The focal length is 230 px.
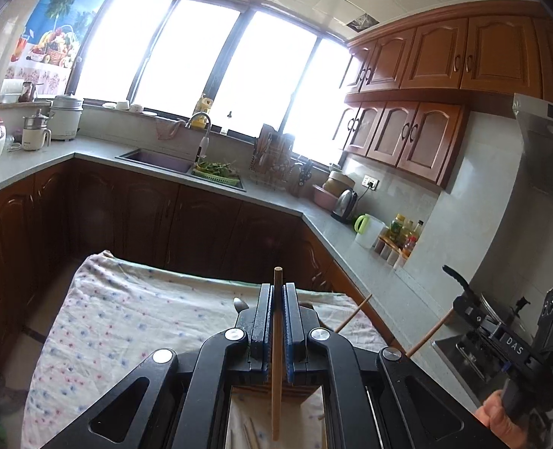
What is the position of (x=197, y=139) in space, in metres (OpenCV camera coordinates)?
(-0.565, -0.616, 1.537)

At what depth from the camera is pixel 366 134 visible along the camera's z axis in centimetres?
139.4

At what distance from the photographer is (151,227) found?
47.07 inches

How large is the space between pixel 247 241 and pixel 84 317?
109.4 centimetres

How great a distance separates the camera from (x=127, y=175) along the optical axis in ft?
3.410

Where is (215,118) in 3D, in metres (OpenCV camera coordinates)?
(-0.472, -0.835, 1.653)

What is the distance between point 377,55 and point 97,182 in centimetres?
193.7

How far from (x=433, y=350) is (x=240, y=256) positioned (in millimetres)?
1147

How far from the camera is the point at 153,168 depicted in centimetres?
109.2

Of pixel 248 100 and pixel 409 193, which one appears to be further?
pixel 248 100

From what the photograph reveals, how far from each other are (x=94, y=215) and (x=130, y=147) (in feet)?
1.857

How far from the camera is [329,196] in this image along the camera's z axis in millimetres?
1649

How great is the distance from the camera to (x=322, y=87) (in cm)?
178.5

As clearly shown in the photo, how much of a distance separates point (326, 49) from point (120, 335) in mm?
2339

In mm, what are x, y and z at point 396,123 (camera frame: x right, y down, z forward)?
(692, -584, 1127)

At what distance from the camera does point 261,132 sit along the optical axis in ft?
5.191

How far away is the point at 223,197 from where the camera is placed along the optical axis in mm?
1227

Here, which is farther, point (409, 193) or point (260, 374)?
point (409, 193)

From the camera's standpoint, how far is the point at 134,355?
0.290m

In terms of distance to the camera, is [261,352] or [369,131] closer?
[261,352]

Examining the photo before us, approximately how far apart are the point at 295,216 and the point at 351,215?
1.470ft

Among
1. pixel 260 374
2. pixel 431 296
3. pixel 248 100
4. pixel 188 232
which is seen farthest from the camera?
pixel 248 100

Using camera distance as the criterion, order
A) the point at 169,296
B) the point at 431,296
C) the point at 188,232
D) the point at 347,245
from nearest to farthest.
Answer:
the point at 169,296 < the point at 431,296 < the point at 347,245 < the point at 188,232
